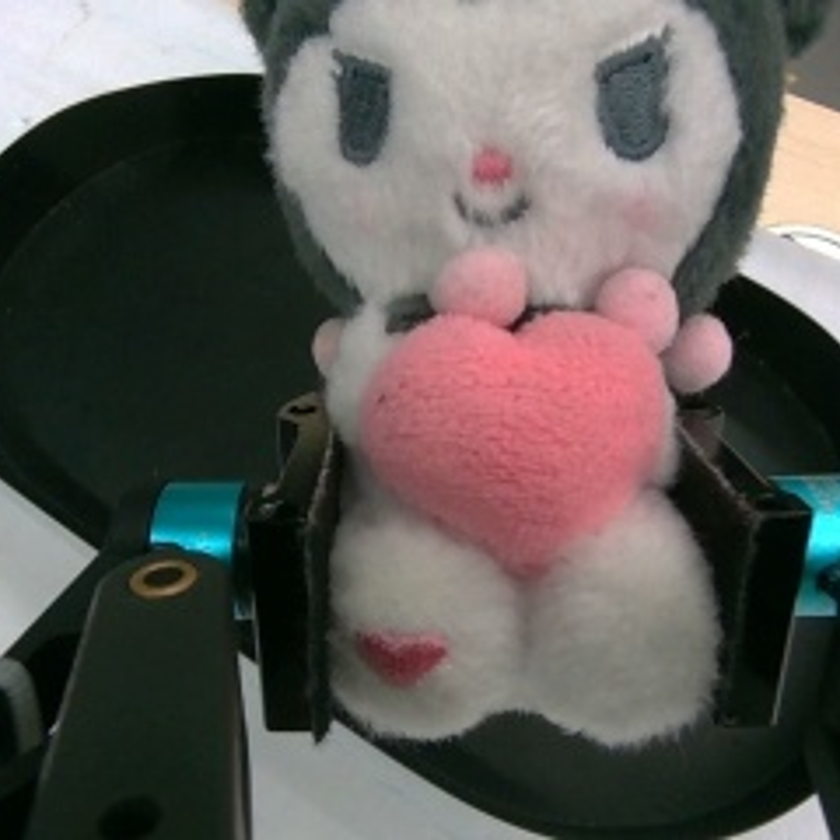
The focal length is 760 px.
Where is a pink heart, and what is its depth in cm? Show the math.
Pixel: (512, 418)
Edge pixels: (407, 340), (630, 491)
Apparent size = √((630 - 407)² + (491 - 340)²) = 269 px
Physical size ≈ 2.7 cm
Distance from the camera = focal length × physical size / apparent size = 760 × 2.7 / 269 = 7.6 cm
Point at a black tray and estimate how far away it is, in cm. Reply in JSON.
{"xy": [120, 309], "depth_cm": 25.8}
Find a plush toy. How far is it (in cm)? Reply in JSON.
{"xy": [523, 141], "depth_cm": 7.6}
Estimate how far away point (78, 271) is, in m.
0.266
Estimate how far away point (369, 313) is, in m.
0.087
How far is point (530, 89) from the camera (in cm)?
7.4
